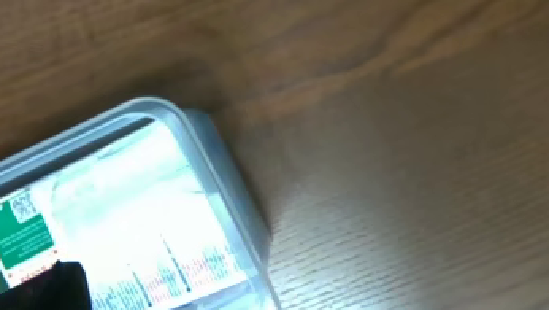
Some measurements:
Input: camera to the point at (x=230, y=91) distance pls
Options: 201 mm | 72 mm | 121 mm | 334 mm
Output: 334 mm
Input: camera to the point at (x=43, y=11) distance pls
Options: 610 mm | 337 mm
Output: 337 mm
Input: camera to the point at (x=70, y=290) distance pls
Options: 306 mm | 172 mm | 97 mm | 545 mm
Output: 97 mm
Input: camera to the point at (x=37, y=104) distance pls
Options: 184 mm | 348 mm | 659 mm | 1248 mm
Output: 348 mm
